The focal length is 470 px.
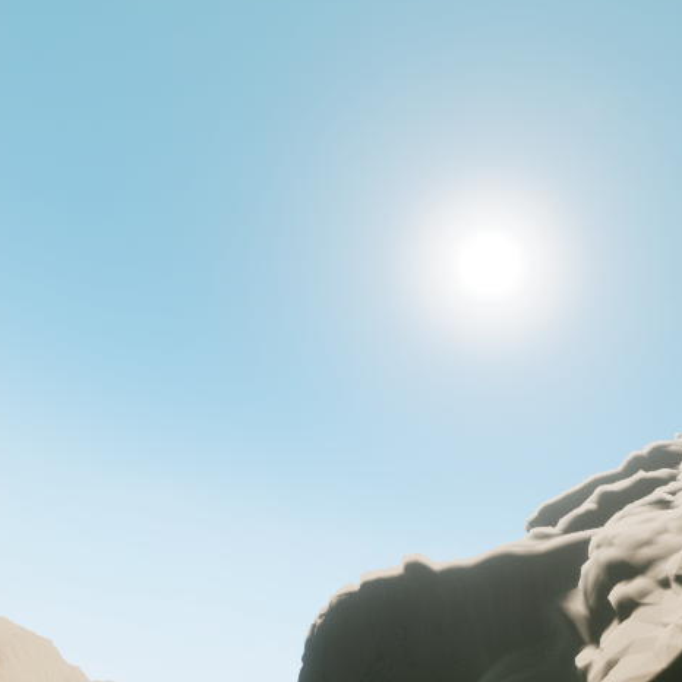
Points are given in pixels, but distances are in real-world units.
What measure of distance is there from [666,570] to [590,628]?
4842 mm

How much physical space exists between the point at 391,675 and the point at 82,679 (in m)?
73.4

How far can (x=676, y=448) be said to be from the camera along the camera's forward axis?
41816 millimetres

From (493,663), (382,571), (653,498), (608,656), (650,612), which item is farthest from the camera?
(382,571)

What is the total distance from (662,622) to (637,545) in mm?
6548

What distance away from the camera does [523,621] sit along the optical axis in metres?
29.0

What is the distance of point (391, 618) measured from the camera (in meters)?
35.5

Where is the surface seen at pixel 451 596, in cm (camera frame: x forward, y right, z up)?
(3440, 781, -1853)

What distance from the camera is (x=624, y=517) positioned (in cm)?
3116

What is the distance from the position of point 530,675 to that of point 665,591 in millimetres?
8196

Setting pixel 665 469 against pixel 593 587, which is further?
pixel 665 469

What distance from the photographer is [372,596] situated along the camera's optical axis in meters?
37.9

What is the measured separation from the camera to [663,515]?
88.6 ft

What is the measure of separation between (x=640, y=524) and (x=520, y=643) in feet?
33.7

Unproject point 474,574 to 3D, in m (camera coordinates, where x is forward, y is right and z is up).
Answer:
(33.15, 9.12, -16.27)

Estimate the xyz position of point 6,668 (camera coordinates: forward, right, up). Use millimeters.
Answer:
(67167, -50601, -49312)

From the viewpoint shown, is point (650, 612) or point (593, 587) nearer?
point (650, 612)

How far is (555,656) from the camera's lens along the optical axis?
25.1m

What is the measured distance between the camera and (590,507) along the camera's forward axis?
35.6m

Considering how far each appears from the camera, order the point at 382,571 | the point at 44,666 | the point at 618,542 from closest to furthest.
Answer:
the point at 618,542, the point at 382,571, the point at 44,666

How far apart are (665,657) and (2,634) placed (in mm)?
94947

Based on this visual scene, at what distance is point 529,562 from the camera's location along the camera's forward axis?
102 ft
